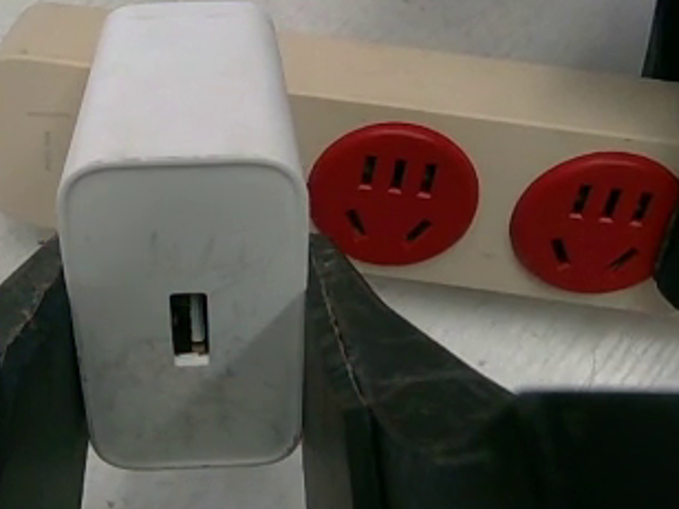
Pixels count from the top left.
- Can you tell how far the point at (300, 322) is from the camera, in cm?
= 11.8
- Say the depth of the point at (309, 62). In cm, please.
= 18.8
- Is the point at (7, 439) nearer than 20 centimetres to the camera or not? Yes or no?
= yes
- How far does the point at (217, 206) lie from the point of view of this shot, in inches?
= 4.2
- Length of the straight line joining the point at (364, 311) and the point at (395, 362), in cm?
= 1.7
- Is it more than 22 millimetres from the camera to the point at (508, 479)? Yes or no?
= yes
